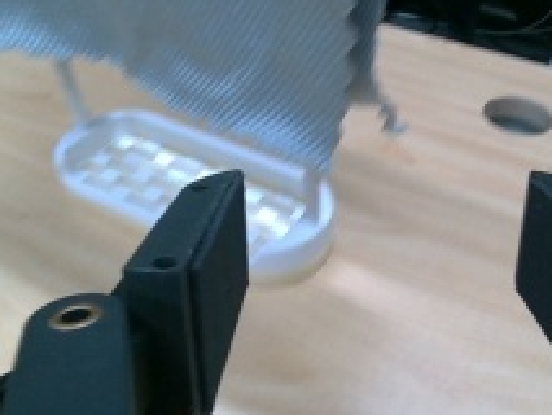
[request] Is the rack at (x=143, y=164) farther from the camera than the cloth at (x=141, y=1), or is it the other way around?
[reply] the rack
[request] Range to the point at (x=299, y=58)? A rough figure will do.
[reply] about 8 inches
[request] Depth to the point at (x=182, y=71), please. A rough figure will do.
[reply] about 9 inches
